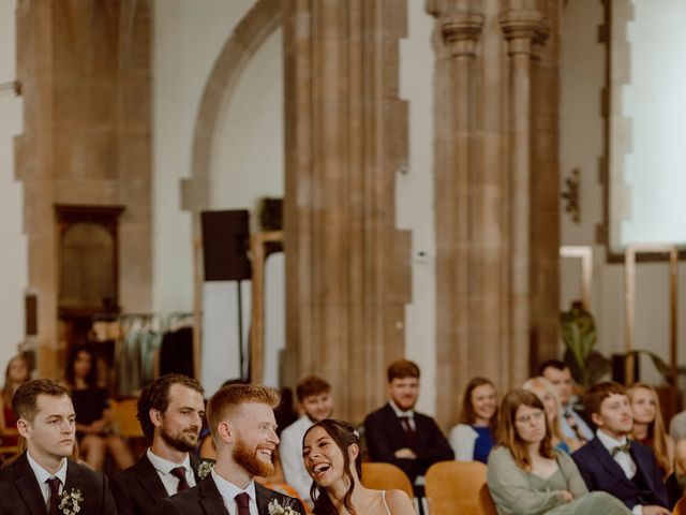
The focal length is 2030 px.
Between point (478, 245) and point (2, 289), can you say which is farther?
point (2, 289)

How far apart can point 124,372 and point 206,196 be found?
307 cm

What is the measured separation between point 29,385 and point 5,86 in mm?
14996

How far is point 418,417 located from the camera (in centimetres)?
1103

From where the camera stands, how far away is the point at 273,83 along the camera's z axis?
22.6m

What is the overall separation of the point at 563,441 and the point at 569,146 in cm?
893

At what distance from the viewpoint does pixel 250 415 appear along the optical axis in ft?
17.4

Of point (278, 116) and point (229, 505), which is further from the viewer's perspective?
point (278, 116)

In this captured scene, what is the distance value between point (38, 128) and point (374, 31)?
789 cm

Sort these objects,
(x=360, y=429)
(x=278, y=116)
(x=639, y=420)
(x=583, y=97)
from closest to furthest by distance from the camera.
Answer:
1. (x=639, y=420)
2. (x=360, y=429)
3. (x=583, y=97)
4. (x=278, y=116)

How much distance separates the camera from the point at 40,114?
20.2 metres

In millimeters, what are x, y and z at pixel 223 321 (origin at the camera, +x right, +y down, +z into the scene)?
(-914, 488, 15539)

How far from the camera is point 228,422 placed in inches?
209

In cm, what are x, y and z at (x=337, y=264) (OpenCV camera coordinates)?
(-4, 4, 1307)

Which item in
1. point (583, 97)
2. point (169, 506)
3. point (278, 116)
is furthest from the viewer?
point (278, 116)

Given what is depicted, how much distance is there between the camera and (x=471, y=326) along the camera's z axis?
13018 millimetres

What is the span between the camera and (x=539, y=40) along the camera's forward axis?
42.6ft

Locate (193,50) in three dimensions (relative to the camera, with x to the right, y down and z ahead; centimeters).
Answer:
(-159, -220, 2167)

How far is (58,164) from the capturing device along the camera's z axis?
803 inches

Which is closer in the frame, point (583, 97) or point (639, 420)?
point (639, 420)

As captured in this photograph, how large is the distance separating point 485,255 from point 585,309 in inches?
163

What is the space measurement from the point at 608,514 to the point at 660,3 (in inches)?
444

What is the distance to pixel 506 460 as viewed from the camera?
8.43 m
